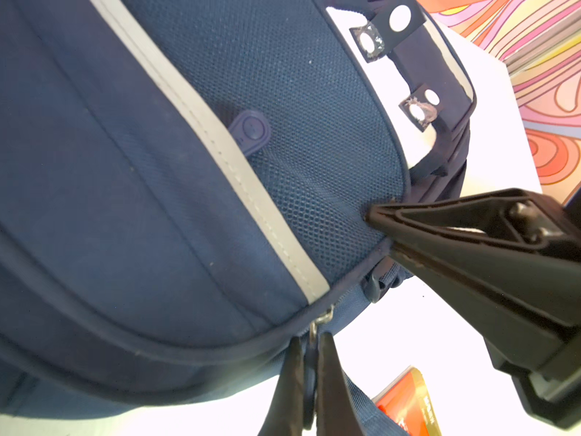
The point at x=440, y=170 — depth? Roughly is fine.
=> About 17 cm from the camera.
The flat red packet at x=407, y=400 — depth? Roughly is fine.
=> About 23 cm from the camera.
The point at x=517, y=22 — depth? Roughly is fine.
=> About 51 cm from the camera.
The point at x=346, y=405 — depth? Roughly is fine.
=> About 6 cm from the camera.
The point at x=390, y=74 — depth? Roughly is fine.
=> About 18 cm from the camera.
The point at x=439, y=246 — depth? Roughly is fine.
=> About 10 cm from the camera.
